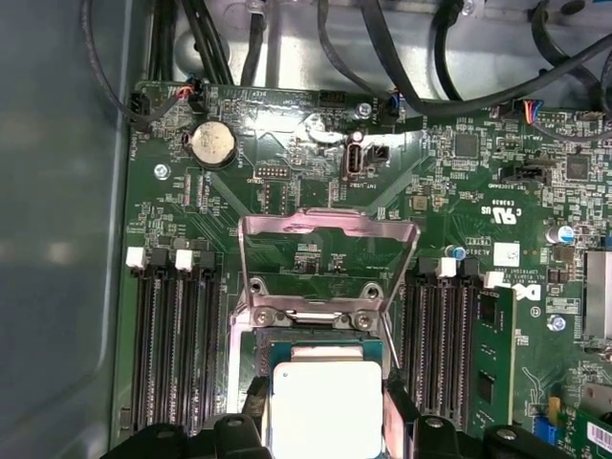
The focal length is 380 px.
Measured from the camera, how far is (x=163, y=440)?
94 millimetres

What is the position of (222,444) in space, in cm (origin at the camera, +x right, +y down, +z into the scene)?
(-2.0, 5.2, 9.3)

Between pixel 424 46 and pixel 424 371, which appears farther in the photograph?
pixel 424 46

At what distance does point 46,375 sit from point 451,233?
0.583ft

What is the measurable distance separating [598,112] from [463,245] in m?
0.10

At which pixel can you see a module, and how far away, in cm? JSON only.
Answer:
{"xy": [492, 355], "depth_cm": 16.3}

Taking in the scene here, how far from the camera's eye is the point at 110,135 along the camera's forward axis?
0.17 meters

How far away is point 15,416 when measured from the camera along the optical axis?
4.53 inches

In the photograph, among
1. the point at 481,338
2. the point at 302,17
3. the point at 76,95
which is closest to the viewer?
the point at 76,95

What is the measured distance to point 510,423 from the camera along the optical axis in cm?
15.0

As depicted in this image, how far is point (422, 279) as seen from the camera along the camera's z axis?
0.568 feet

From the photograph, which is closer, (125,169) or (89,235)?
(89,235)

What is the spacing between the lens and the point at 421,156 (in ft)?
0.61

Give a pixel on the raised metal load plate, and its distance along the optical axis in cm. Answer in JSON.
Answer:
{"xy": [325, 251], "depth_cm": 18.2}

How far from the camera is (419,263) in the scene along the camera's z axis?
0.553 ft

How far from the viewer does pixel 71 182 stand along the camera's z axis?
139 mm

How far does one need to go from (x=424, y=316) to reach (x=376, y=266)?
3.3cm

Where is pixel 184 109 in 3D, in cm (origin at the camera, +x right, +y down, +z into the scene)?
(-5.8, -6.0, 18.1)

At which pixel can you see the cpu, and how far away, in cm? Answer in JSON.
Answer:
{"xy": [325, 406], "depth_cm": 14.4}

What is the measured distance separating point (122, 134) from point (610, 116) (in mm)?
234
